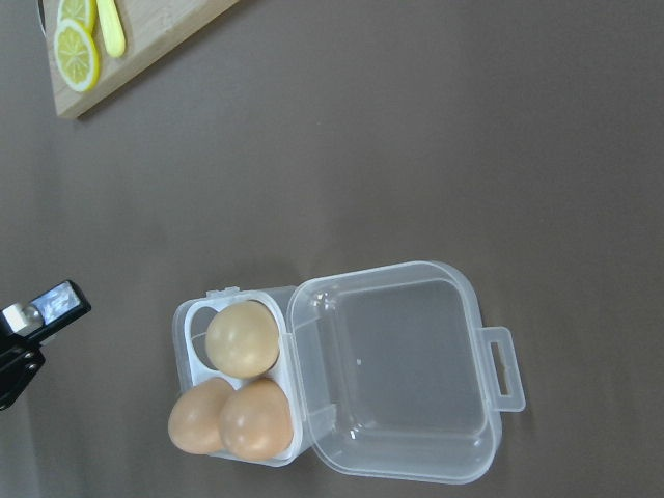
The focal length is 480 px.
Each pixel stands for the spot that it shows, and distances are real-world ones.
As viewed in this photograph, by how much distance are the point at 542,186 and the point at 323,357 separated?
0.149 metres

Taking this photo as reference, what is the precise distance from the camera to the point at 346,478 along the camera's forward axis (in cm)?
29.2

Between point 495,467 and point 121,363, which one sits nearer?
point 495,467

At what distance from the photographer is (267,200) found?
1.037 feet

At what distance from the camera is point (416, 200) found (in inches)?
9.86

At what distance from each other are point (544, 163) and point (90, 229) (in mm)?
412

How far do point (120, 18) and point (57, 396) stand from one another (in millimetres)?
407

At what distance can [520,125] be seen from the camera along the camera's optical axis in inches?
8.52

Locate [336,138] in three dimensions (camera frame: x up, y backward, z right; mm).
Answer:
(63, -279, 2)

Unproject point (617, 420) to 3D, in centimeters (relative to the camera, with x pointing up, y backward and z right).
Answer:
(-7.3, -20.1, 12.0)

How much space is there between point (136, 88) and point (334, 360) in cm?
28.3

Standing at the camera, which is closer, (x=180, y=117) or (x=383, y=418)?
(x=383, y=418)

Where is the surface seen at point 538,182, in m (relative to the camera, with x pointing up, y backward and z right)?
(0.029, -0.213, 0.091)

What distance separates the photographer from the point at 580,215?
204 mm

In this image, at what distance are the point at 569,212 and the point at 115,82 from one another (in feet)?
1.198

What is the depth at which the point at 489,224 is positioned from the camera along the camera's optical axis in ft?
0.749

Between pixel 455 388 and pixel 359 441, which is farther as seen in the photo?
pixel 359 441

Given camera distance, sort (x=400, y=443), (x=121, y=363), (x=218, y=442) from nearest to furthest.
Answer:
(x=400, y=443), (x=218, y=442), (x=121, y=363)

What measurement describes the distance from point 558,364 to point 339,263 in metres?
0.127

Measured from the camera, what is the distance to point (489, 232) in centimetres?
22.9

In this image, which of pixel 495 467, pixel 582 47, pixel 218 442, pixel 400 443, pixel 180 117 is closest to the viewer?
pixel 582 47

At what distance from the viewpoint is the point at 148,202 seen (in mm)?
399

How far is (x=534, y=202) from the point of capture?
0.706 ft
